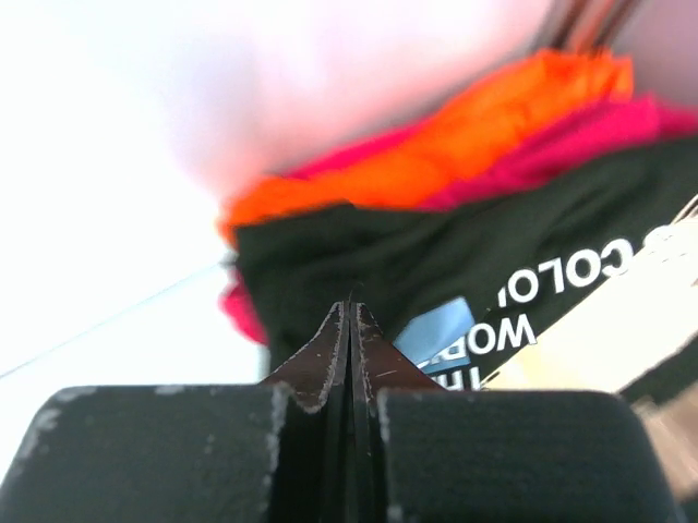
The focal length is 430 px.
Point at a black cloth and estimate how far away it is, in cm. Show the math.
Position in the image: (400, 262)
Edge pixels: (255, 305), (655, 227)
Size in pixels = sqrt((655 - 255)**2 + (305 - 227)**2) = 408 px
True size ~ 16.5 cm
Depth = focal length * true size / size in pixels = 430 * 16.5 / 408 = 17.4 cm
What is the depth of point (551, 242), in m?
0.173
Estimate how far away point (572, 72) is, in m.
0.234
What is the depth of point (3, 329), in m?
0.264
